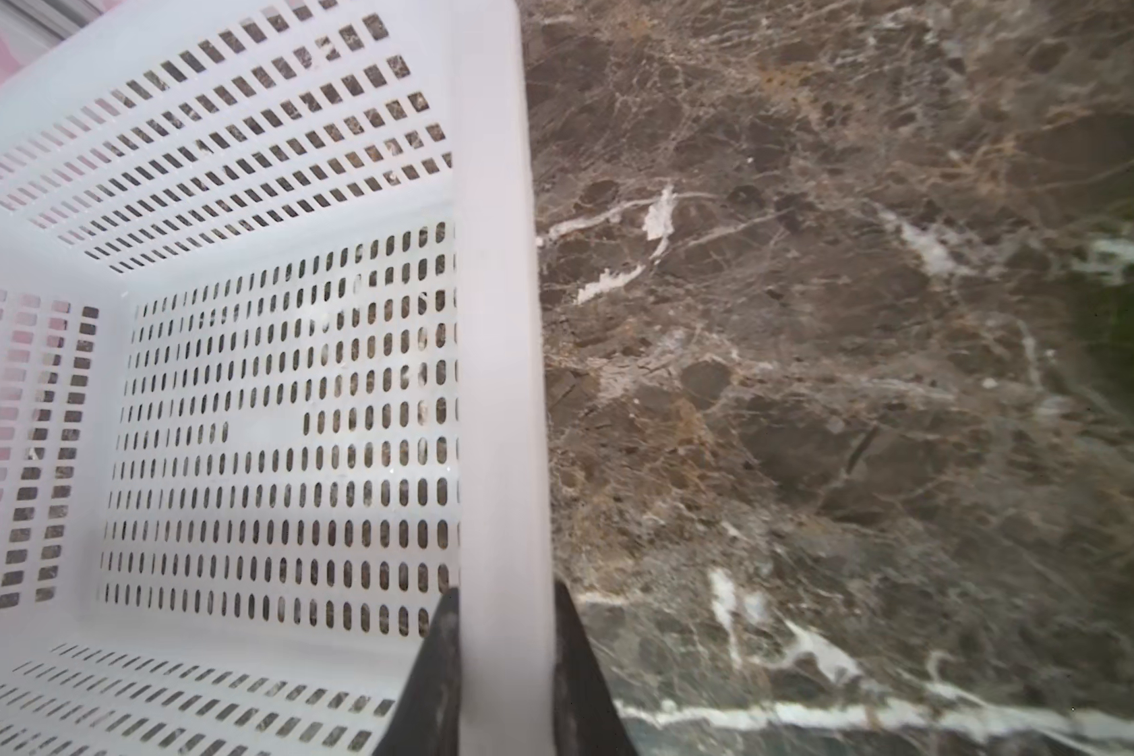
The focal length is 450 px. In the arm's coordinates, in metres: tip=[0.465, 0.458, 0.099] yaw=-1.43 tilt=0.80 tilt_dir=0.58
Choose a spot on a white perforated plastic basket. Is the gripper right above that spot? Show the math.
White perforated plastic basket: pixel (278, 402)
Where the gripper would land: (588, 550)
Offset right in the picture ≈ -0.160 m
Offset up in the picture ≈ 0.059 m
Picture right, in the arm's axes = (cos(yaw), sin(yaw)) = (cos(-1.43), sin(-1.43)) = (0.140, -0.990)
Picture up, in the arm's axes = (-sin(yaw), cos(yaw)) = (0.990, 0.140)
Move = offset right × picture right + offset up × picture up = -0.160 × (0.140, -0.990) + 0.059 × (0.990, 0.140) = (0.036, 0.167) m
Target = tip + move = (0.465, 0.458) + (0.036, 0.167) = (0.501, 0.625) m
Distance to move = √(0.036² + 0.167²) = 0.171 m
Lined up (within 0.02 m)? 0.171 ≥ 0.02, so no
